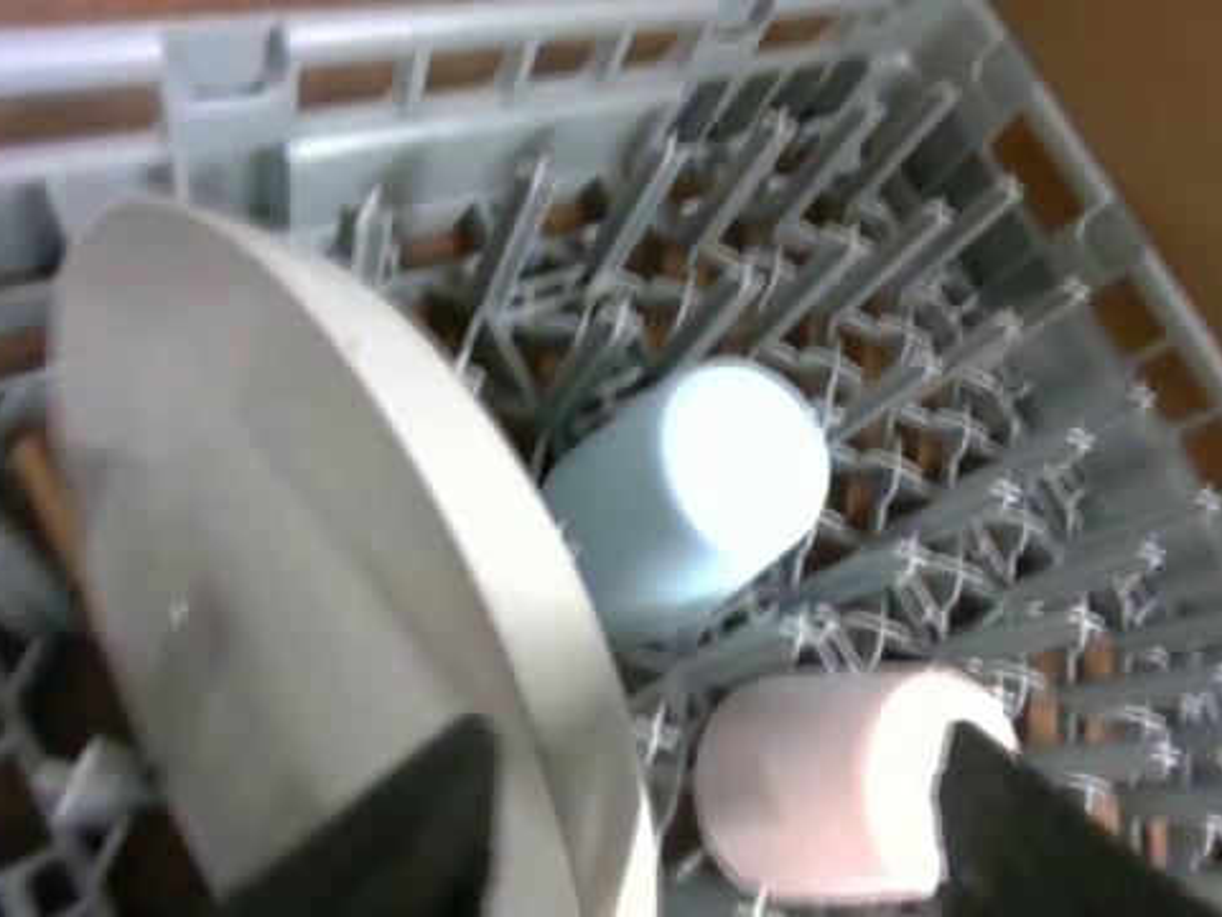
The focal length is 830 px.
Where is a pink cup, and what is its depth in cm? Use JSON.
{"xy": [833, 762], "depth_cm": 22.3}
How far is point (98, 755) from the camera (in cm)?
21.3
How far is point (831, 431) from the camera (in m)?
0.35
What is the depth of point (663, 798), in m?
0.28
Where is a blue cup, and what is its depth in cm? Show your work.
Pixel: (678, 485)
Opposite edges: (615, 416), (756, 577)
Apparent span = sqrt((756 - 615)^2 + (577 - 416)^2) = 214 px
Real span: about 6.2 cm
Distance from the camera = focal length * real span / apparent span = 830 * 6.2 / 214 = 24.0 cm
